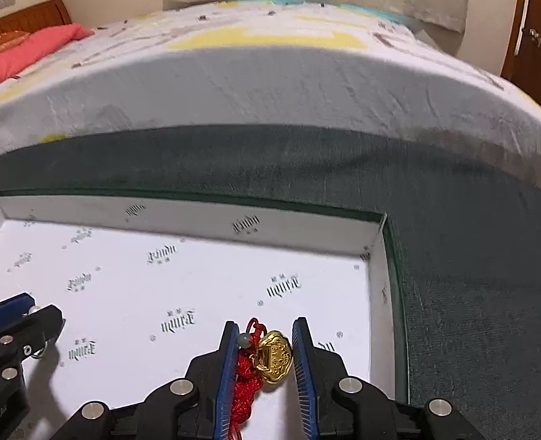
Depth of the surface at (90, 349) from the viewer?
4.9 inches from the camera.

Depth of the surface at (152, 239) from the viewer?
7.1 inches from the camera.

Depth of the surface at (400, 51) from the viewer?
13.3 inches from the camera.

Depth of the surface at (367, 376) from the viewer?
4.7 inches from the camera.

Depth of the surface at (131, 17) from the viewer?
54.3 inches from the camera.

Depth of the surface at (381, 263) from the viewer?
5.6 inches from the camera.

